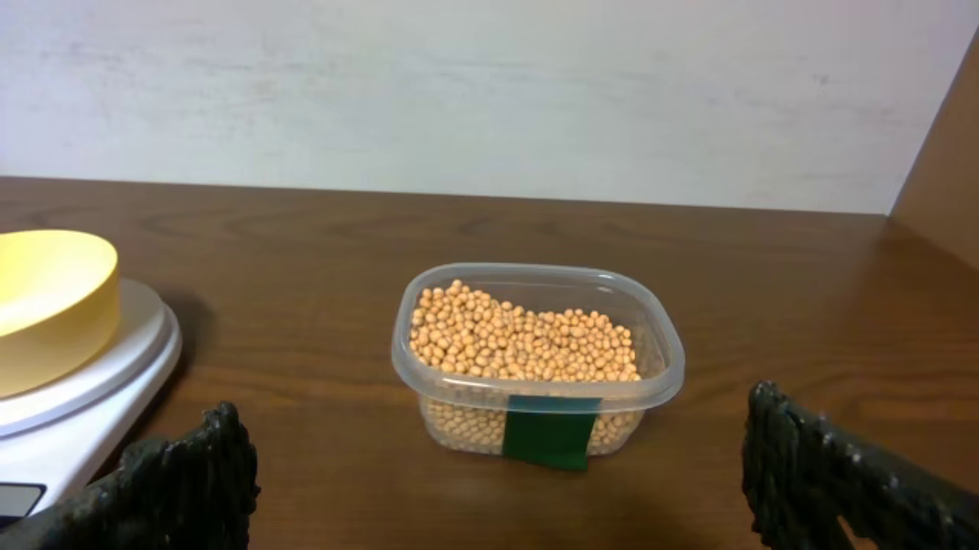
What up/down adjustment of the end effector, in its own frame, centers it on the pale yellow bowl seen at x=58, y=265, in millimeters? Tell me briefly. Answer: The gripper should go 54mm down.
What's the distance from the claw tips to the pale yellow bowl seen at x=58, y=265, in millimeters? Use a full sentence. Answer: The gap between the jaw tips and the pale yellow bowl is about 349mm.
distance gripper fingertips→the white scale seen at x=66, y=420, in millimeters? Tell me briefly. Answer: The white scale sits 288mm from the gripper's fingertips.
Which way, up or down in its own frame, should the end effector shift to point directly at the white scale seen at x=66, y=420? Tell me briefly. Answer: It's down in the gripper's frame.
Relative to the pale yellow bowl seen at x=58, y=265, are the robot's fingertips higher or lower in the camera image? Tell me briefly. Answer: The robot's fingertips are lower in the camera image.
